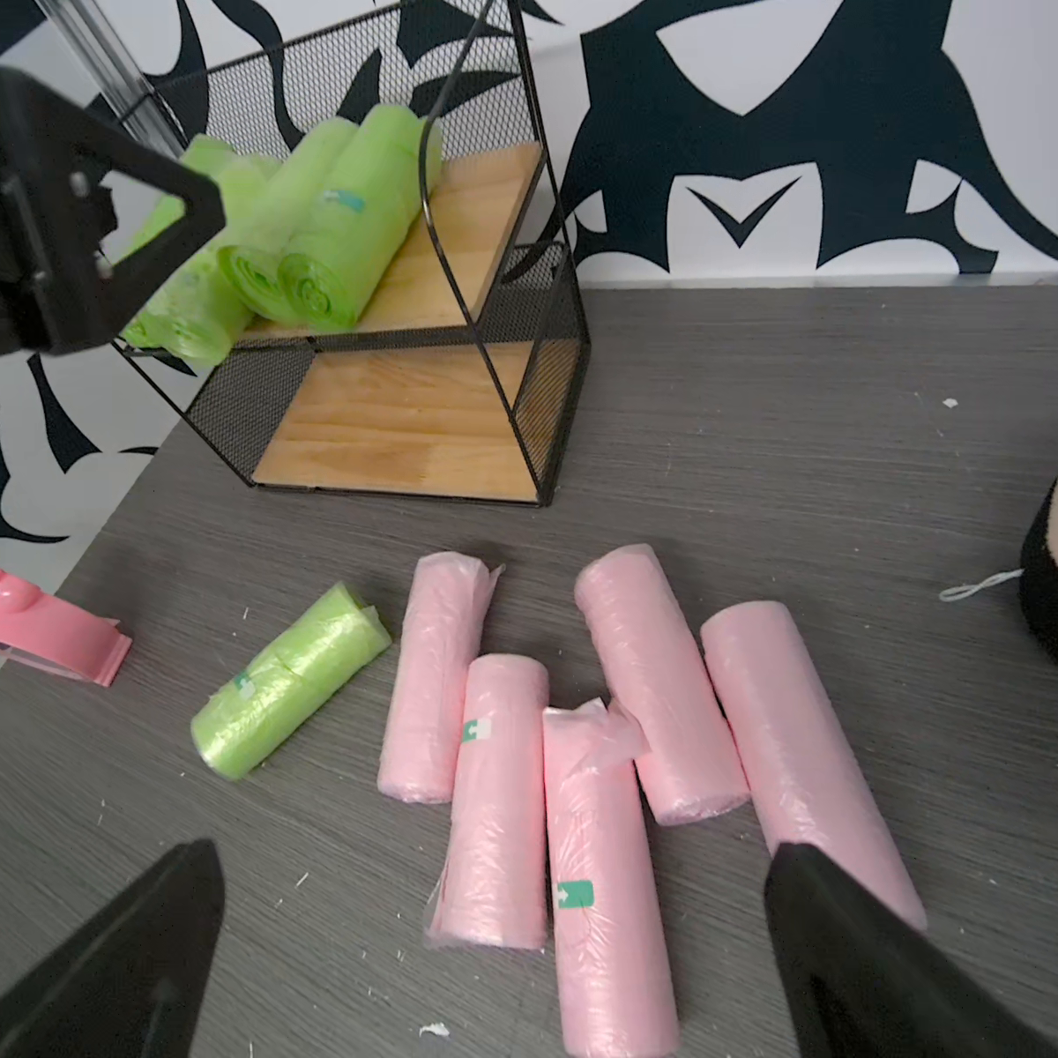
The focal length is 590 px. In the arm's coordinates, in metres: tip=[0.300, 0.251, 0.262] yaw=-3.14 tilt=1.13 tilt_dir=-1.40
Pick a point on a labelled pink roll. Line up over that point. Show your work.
Labelled pink roll: at (814, 802)
Where the gripper would land: (681, 959)
Error right in the image ≈ 0.070 m
Error up in the image ≈ 0.051 m
Image right, in the arm's axes = (cos(yaw), sin(yaw)) = (cos(-3.14), sin(-3.14)) = (-1.000, -0.002)
Image up, in the arm's axes = (-sin(yaw), cos(yaw)) = (0.002, -1.000)
Move = error right · image right + error up · image up = 0.070 · (-1.000, -0.002) + 0.051 · (0.002, -1.000) = (-0.070, -0.051) m
Goal = tip + move = (0.300, 0.251) + (-0.070, -0.051) = (0.230, 0.200) m
Length of the move = √((-0.070)² + (-0.051)²) = 0.087 m
Already lined up (within 0.02 m)? 0.087 ≥ 0.02, so no
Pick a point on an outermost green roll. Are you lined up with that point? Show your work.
Outermost green roll: at (256, 711)
Where the gripper would land: (681, 959)
Error right in the image ≈ -0.243 m
Error up in the image ≈ 0.124 m
Image right, in the arm's axes = (cos(yaw), sin(yaw)) = (cos(-3.14), sin(-3.14)) = (-1.000, -0.002)
Image up, in the arm's axes = (-sin(yaw), cos(yaw)) = (0.002, -1.000)
Move = error right · image right + error up · image up = -0.243 · (-1.000, -0.002) + 0.124 · (0.002, -1.000) = (0.243, -0.124) m
Goal = tip + move = (0.300, 0.251) + (0.243, -0.124) = (0.543, 0.127) m
Length of the move = √(0.243² + (-0.124)²) = 0.273 m
Lined up (within 0.02 m)? 0.273 ≥ 0.02, so no
